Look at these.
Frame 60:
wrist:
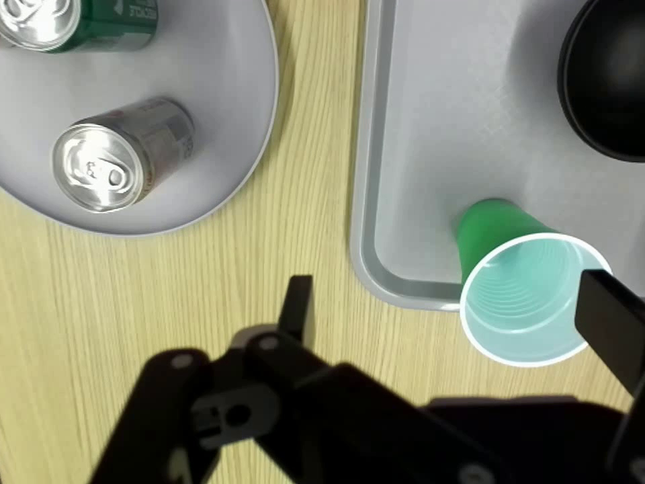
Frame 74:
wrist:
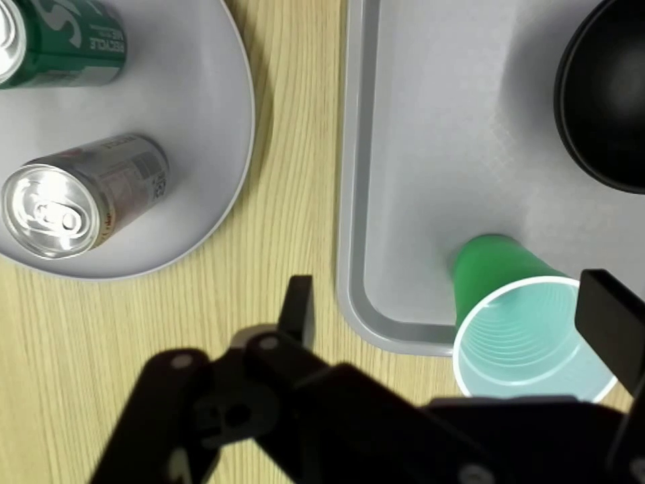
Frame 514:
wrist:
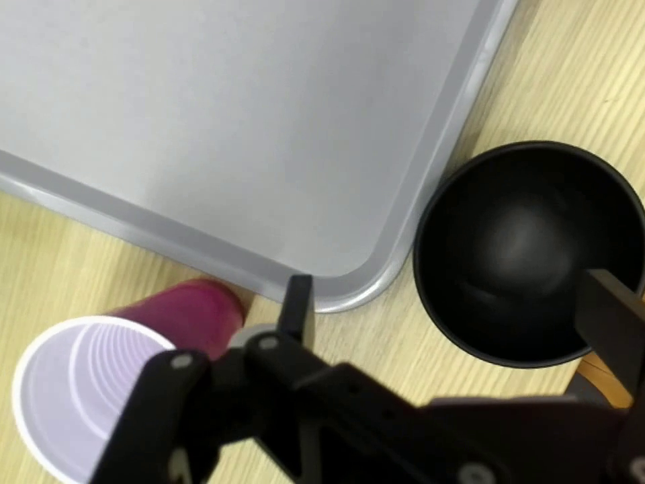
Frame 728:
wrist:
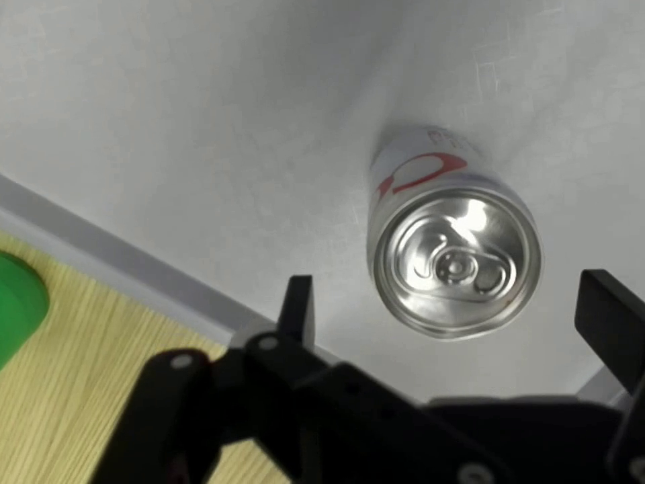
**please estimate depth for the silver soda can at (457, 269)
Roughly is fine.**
15cm from the camera.

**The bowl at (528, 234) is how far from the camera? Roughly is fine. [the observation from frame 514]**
30cm, roughly.

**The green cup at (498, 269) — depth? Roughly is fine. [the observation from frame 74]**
It's about 28cm away.

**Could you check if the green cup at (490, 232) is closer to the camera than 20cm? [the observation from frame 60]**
Nope.

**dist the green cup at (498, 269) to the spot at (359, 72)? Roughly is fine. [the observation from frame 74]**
~15cm

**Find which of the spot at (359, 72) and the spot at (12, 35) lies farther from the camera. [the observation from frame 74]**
It would be the spot at (359, 72).

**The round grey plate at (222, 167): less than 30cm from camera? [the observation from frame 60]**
Nope.

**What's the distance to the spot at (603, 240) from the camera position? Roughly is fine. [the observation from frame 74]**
Approximately 35cm.

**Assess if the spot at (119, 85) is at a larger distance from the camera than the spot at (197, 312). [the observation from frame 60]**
Nope.

